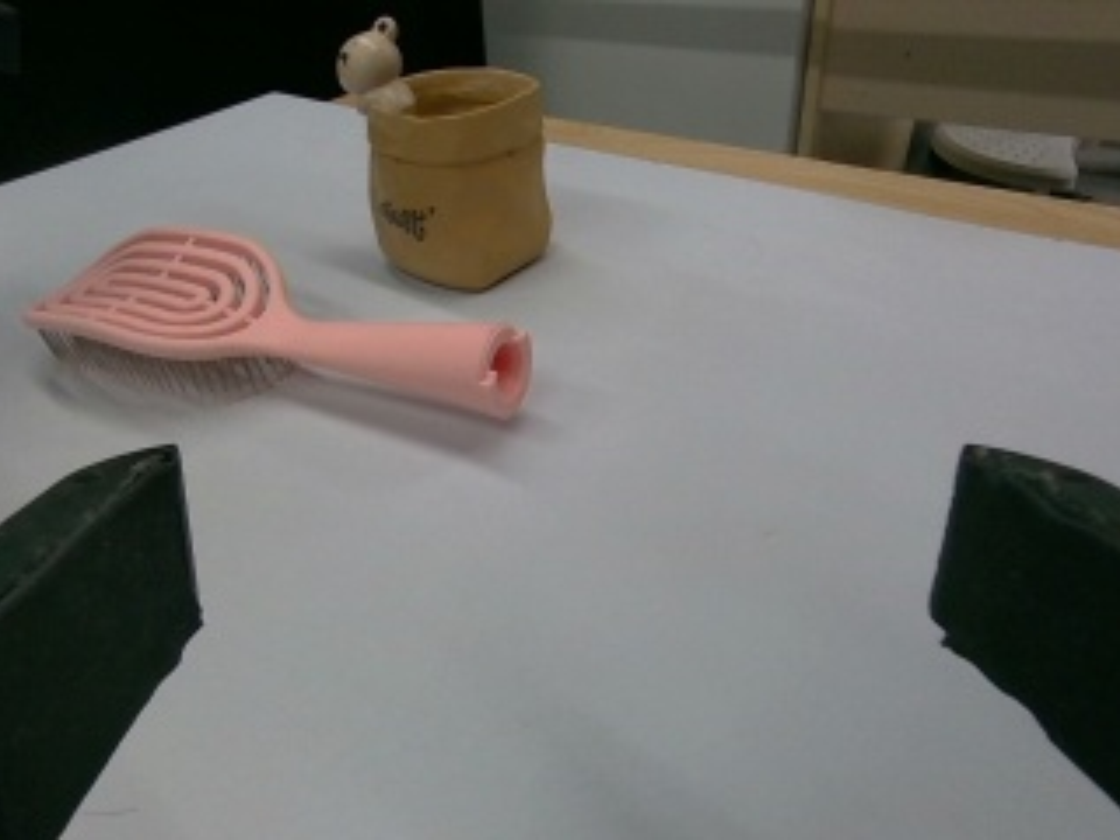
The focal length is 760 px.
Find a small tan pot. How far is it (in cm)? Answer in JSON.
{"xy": [460, 204], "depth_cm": 31.2}
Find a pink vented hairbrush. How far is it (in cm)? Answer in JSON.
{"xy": [169, 320], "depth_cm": 28.7}
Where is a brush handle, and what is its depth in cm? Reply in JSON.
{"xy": [453, 362], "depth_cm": 23.9}
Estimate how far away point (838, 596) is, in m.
0.191
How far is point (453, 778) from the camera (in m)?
0.164
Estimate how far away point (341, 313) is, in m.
0.338
